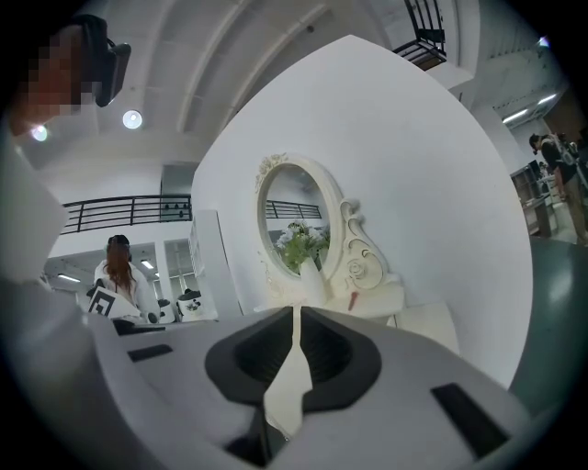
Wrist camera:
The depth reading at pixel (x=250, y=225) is three feet.
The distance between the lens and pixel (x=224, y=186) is four feet.
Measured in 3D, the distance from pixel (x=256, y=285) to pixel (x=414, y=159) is four feet.
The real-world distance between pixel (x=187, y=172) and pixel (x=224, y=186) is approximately fifteen feet.
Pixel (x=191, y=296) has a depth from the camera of six feet.
